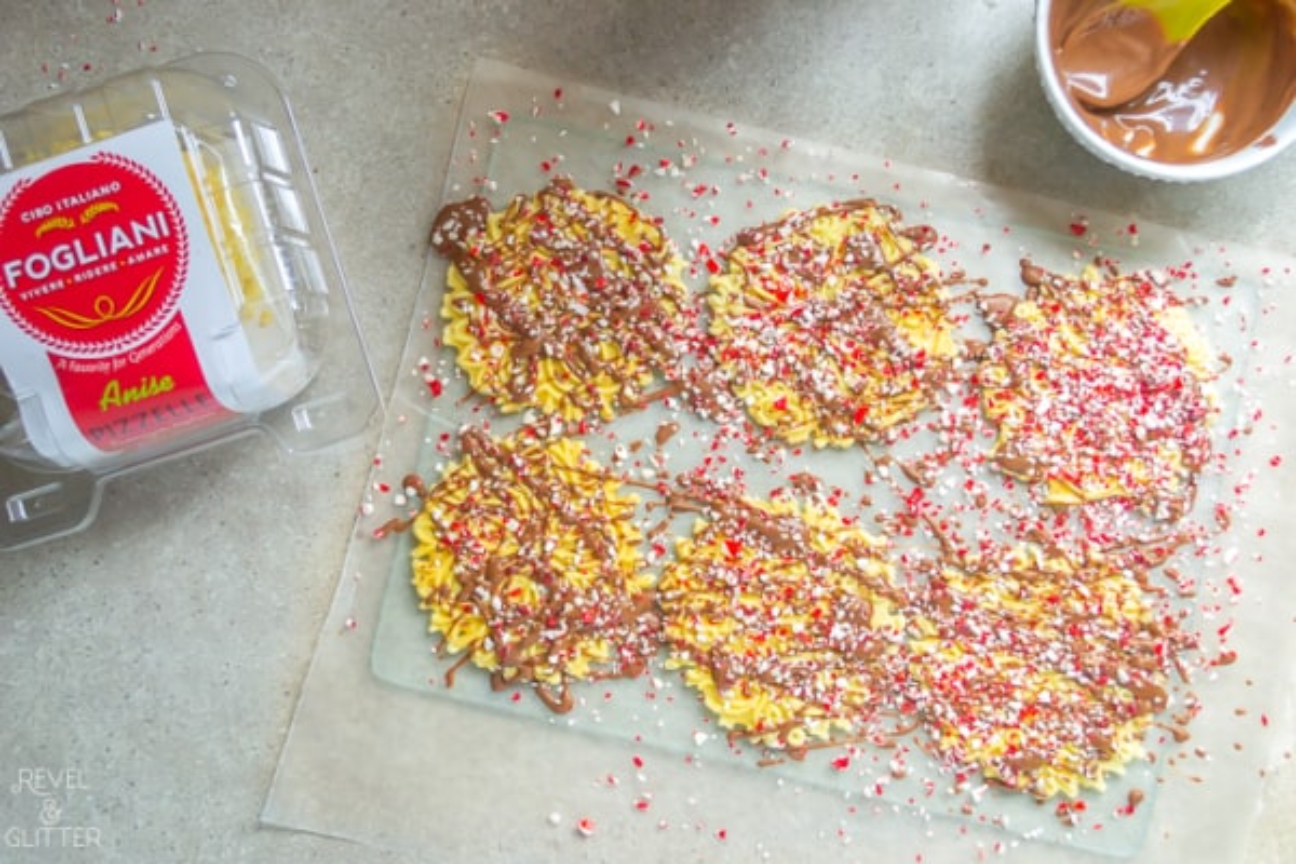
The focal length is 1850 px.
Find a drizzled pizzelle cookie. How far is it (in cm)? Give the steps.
Location: (534, 567)
Edges: (461, 437), (601, 677)
Apparent size = sqrt((601 - 461)**2 + (677 - 437)**2) = 278 px
True size ~ 11.3 cm
Depth = focal length * true size / apparent size = 1850 * 11.3 / 278 = 75.2 cm
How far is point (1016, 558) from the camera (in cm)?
76.2
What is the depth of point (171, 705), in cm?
75.1
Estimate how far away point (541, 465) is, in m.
0.755
